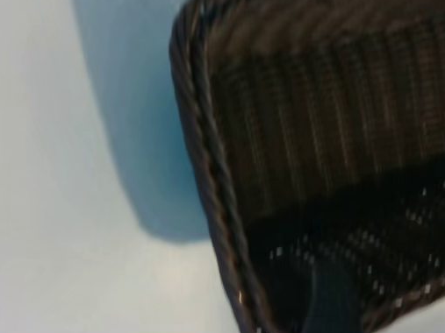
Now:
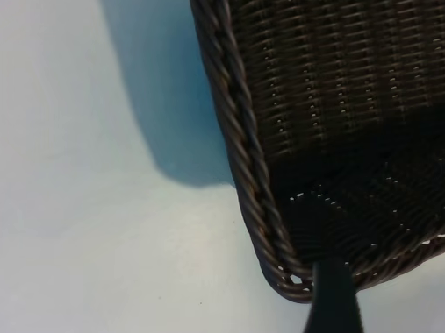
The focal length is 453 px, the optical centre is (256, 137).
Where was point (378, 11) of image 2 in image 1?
[353, 81]
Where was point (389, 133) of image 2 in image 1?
[365, 192]
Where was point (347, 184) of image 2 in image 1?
[325, 243]
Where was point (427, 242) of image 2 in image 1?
[400, 301]
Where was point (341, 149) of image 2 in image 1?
[320, 208]
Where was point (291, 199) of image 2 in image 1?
[271, 257]
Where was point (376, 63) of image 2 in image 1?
[352, 128]
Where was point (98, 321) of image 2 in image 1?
out of view
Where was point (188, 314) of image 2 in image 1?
out of view
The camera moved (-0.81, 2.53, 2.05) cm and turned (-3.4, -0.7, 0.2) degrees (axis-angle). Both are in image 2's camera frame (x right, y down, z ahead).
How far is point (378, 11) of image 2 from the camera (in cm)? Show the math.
In image 1: (353, 81)
Lens distortion: small
Without the rotation = (353, 81) rotated by (3.4, 0.7, -0.2) degrees = (359, 53)
Shift in y = 53 - 11 = 42 px
Pixels from centre = 53 - 137 = -84 px
Depth = (focal length * move down - pixels from centre * move ahead) / shift = (453 * 2.53 - (-84) * 2.05) / 42 = (1146.09 - (-172.2)) / 42 = 1318.29 / 42 = 31.4 cm
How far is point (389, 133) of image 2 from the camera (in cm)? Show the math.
In image 1: (365, 192)
Lens distortion: small
Without the rotation = (365, 192) rotated by (3.4, 0.7, -0.2) degrees = (370, 165)
Shift in y = 165 - 133 = 32 px
Pixels from centre = 165 - 137 = 28 px
Depth = (focal length * move down - pixels from centre * move ahead) / shift = (453 * 2.53 - 28 * 2.05) / 32 = (1146.09 - 57.4) / 32 = 1088.69 / 32 = 34.0 cm
